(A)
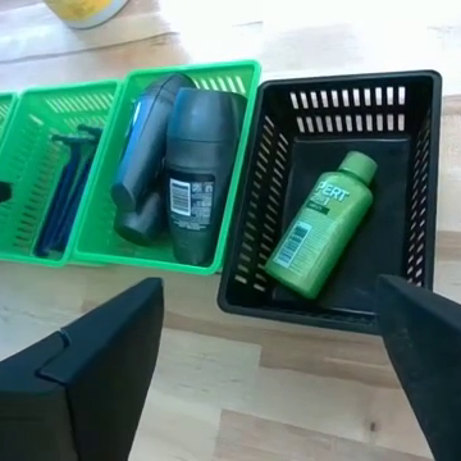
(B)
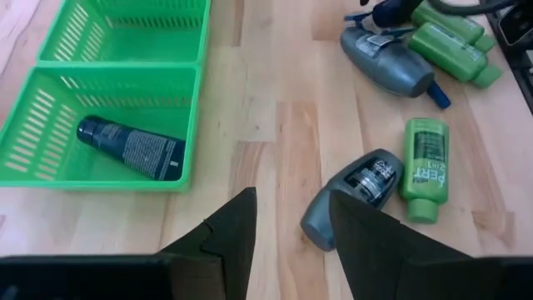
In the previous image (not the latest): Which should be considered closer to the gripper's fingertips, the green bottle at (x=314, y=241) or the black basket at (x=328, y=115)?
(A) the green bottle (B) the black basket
A
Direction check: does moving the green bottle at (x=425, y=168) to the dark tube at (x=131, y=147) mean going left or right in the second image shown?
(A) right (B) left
B
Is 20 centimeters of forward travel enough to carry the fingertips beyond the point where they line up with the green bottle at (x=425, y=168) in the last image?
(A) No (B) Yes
B
